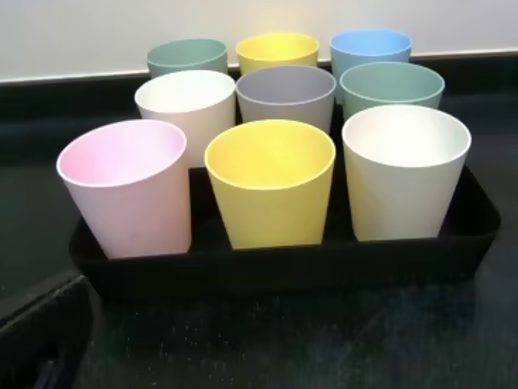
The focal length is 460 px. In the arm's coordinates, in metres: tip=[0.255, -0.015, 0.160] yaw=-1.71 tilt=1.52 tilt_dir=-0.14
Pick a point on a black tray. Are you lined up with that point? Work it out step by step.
Black tray: pixel (294, 267)
Spot straight below the gripper: below the image
Error right in the image ≈ -0.008 m
Error up in the image ≈ 0.140 m
Image right, in the arm's axes = (cos(yaw), sin(yaw)) = (cos(-1.71), sin(-1.71)) = (-0.139, -0.990)
Image up, in the arm's axes = (-sin(yaw), cos(yaw)) = (0.990, -0.139)
Move = error right × image right + error up × image up = -0.008 × (-0.139, -0.990) + 0.140 × (0.990, -0.139) = (0.140, -0.012) m
Goal = tip + move = (0.255, -0.015) + (0.140, -0.012) = (0.395, -0.027) m
Distance to move = √(0.140² + (-0.012)²) = 0.141 m
Lined up (within 0.02 m)? 0.141 ≥ 0.02, so no
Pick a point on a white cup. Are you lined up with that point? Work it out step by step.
White cup: pixel (406, 170)
Spot straight below the gripper: below the image
Error right in the image ≈ 0.055 m
Error up in the image ≈ 0.151 m
Image right, in the arm's axes = (cos(yaw), sin(yaw)) = (cos(-1.71), sin(-1.71)) = (-0.139, -0.990)
Image up, in the arm's axes = (-sin(yaw), cos(yaw)) = (0.990, -0.139)
Move = error right × image right + error up × image up = 0.055 × (-0.139, -0.990) + 0.151 × (0.990, -0.139) = (0.142, -0.075) m
Goal = tip + move = (0.255, -0.015) + (0.142, -0.075) = (0.397, -0.090) m
Distance to move = √(0.142² + (-0.075)²) = 0.161 m
Lined up (within 0.02 m)? 0.161 ≥ 0.02, so no
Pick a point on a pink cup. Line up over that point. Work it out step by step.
Pink cup: pixel (127, 188)
Spot straight below the gripper: below the image
Error right in the image ≈ -0.097 m
Error up in the image ≈ 0.138 m
Image right, in the arm's axes = (cos(yaw), sin(yaw)) = (cos(-1.71), sin(-1.71)) = (-0.139, -0.990)
Image up, in the arm's axes = (-sin(yaw), cos(yaw)) = (0.990, -0.139)
Move = error right × image right + error up × image up = -0.097 × (-0.139, -0.990) + 0.138 × (0.990, -0.139) = (0.150, 0.077) m
Goal = tip + move = (0.255, -0.015) + (0.150, 0.077) = (0.405, 0.062) m
Distance to move = √(0.150² + 0.077²) = 0.169 m
Already lined up (within 0.02 m)? 0.169 ≥ 0.02, so no
